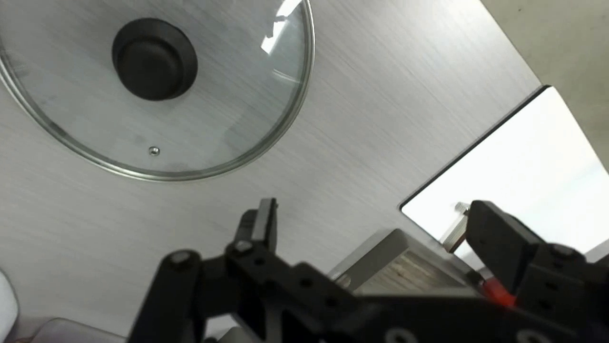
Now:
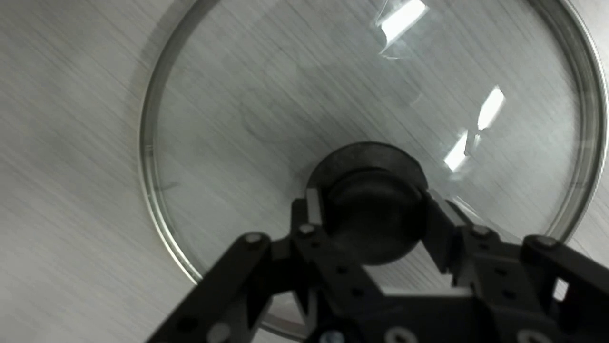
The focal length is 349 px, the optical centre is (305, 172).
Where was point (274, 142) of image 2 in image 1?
[98, 35]
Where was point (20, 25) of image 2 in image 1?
out of view
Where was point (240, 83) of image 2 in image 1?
out of view
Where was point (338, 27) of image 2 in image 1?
out of view
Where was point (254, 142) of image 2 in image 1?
[82, 37]
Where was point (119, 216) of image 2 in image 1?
out of view
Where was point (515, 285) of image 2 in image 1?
on the gripper
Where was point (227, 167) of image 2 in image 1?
[68, 59]
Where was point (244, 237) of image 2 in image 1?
on the gripper
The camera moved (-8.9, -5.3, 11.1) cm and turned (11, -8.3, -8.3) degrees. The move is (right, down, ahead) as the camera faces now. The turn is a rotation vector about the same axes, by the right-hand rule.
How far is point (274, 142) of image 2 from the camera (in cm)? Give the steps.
Same point in image 1: (98, 35)
Lens distortion: small
Without the rotation = (98, 35) rotated by (-11, 8.3, 8.3) degrees = (185, 93)
Parallax in x = 185 - 274 = -89 px
Pixels from centre = 185 - 305 = -120 px
Depth = (focal length * move right - pixels from centre * move ahead) / parallax = (349 * (-8.9) - (-120) * 11.1) / (-89) = (-3106.1 - (-1332)) / (-89) = -1774.1 / (-89) = 19.9 cm
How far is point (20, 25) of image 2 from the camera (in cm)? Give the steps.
Same point in image 1: out of view, so can't triangulate
Estimated depth: about 18.1 cm
